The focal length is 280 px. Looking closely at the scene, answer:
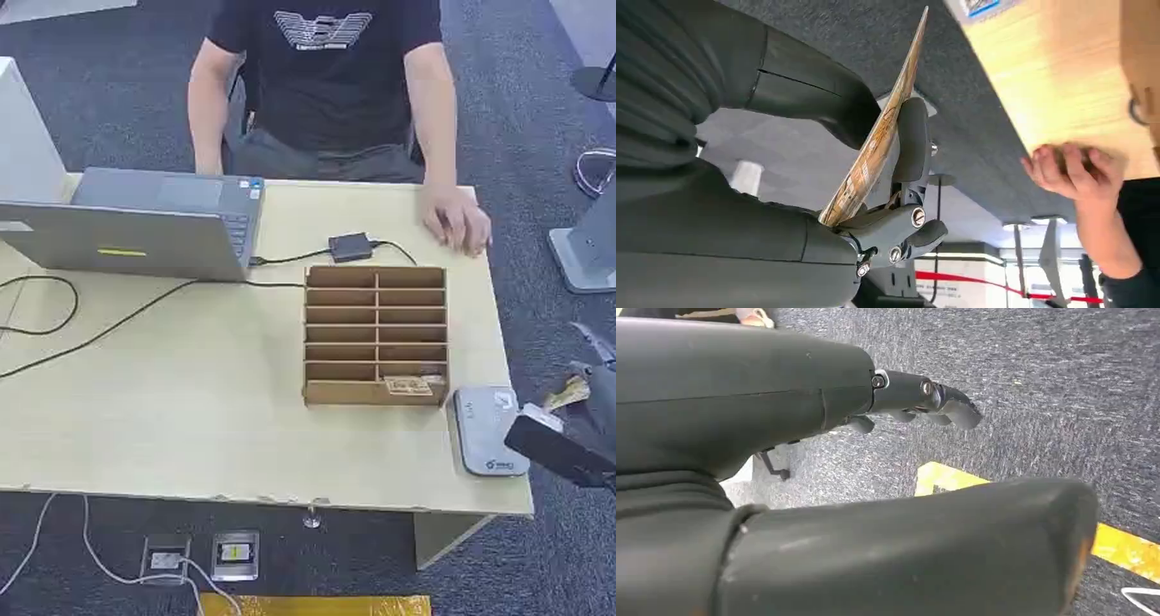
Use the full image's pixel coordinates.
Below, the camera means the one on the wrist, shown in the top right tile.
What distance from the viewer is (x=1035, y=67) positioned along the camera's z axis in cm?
27.3

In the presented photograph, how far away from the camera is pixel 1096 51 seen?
24.9 centimetres

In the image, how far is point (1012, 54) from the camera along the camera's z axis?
0.26 meters

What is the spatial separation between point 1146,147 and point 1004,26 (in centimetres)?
30.5

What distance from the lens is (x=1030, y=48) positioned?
0.26 m

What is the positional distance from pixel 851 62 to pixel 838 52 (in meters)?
0.08

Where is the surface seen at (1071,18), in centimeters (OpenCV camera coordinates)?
(15.0, -11.3, 22.4)

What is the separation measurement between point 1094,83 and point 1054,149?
5.45 inches

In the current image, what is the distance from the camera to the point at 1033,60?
0.877 ft

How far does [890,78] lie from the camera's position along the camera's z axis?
1426 mm

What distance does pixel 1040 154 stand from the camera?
0.41 m

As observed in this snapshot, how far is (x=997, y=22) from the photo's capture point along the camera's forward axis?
0.24 meters

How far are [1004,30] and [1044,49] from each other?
46 mm

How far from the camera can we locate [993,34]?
9.69 inches

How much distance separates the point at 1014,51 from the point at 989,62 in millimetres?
24

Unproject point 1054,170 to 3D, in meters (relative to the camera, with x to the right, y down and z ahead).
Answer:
(0.241, 0.022, 0.399)

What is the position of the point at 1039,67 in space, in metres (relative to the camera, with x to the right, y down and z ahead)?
(0.149, -0.088, 0.273)
